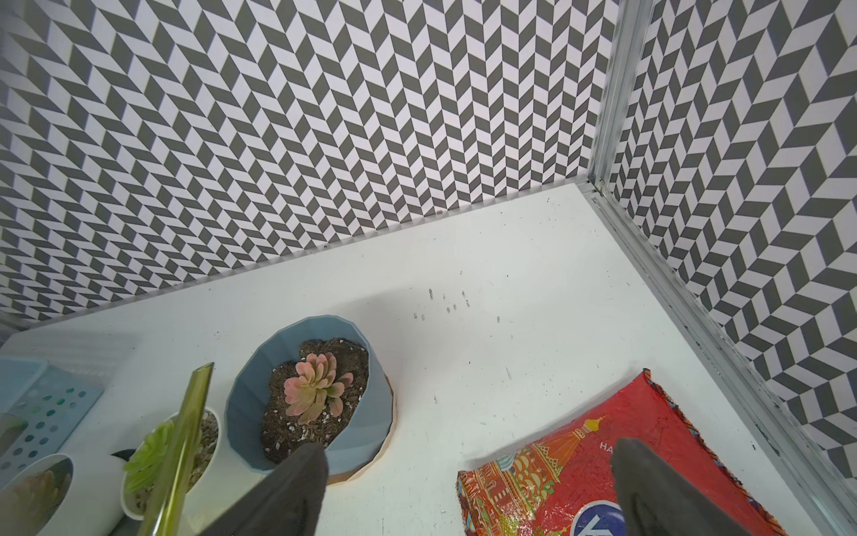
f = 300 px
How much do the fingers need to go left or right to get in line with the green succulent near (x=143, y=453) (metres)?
Roughly 0.277m left for the green succulent near (x=143, y=453).
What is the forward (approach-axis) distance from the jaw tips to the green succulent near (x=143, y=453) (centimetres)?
Around 11.2cm forward.
